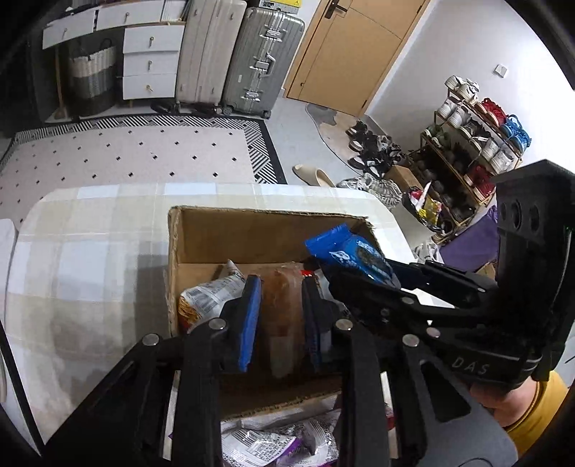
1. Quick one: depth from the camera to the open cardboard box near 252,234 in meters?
0.25 meters
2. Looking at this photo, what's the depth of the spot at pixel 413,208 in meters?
1.05 meters
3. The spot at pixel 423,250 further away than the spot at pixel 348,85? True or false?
false
